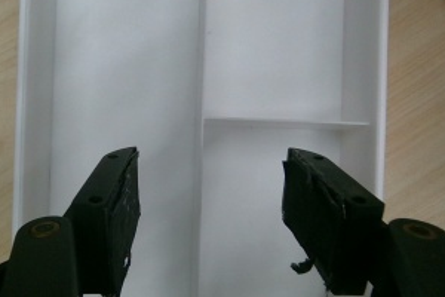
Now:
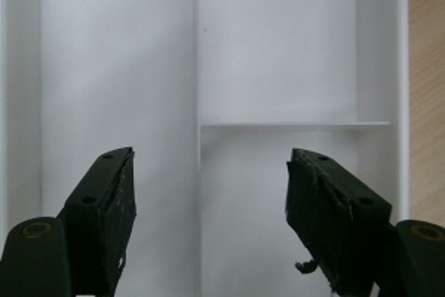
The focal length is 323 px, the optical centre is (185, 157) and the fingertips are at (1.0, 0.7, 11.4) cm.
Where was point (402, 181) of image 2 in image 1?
[378, 178]
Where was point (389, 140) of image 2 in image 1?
[368, 139]
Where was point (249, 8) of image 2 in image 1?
[250, 13]
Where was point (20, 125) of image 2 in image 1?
[35, 112]
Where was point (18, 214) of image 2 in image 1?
[30, 199]
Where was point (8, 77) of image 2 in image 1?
[28, 69]
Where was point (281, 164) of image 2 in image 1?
[275, 161]
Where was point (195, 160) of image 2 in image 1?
[197, 154]
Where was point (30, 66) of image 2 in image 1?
[46, 57]
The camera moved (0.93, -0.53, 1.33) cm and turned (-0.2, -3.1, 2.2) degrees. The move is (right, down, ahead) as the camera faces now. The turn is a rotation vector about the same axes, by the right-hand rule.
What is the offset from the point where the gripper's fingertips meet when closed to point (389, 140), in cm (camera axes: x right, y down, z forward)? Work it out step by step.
In image 1: (368, 139)
Lens distortion: small
With the camera's turn undone = (368, 139) rotated by (0.2, 3.1, -2.2) degrees = (391, 130)
Shift in y = 130 - 140 = -10 px
Pixels from centre = 130 - 157 = -27 px
Depth = (focal length * move down - pixels from centre * move ahead) / shift = (323 * (-0.53) - (-27) * 1.33) / (-10) = (-171.19 - (-35.91)) / (-10) = -135.28 / (-10) = 13.5 cm
Right of the camera = (x - centre x) * depth / focal length = (389 - 185) * 13.5 / 323 = 8.5 cm
Down from the camera = (y - centre y) * depth / focal length = (140 - 157) * 13.5 / 323 = -0.7 cm
From the fingertips = (right, down, depth) - fingertips = (8.5, -0.7, 13.5) - (1.0, 0.7, 11.4) = (7.5, -1.4, 2.1) cm
Between the fingers? no
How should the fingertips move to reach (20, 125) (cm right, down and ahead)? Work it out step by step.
In image 1: (35, 112)
Lens distortion: small
With the camera's turn undone = (35, 112) rotated by (0.2, 3.1, -2.2) degrees = (54, 117)
Shift in x = 54 - 20 = 34 px
Pixels from centre = 54 - 185 = -131 px
Depth = (focal length * move right - pixels from centre * move ahead) / shift = (323 * 0.93 - (-131) * 1.33) / 34 = (300.39 - (-174.23)) / 34 = 474.62 / 34 = 14.0 cm
Right of the camera = (x - centre x) * depth / focal length = (20 - 185) * 14.0 / 323 = -7.2 cm
Down from the camera = (y - centre y) * depth / focal length = (125 - 157) * 14.0 / 323 = -1.4 cm
From the fingertips = (right, down, depth) - fingertips = (-7.2, -1.4, 14.0) - (1.0, 0.7, 11.4) = (-8.2, -2.1, 2.6) cm
Between the fingers? no
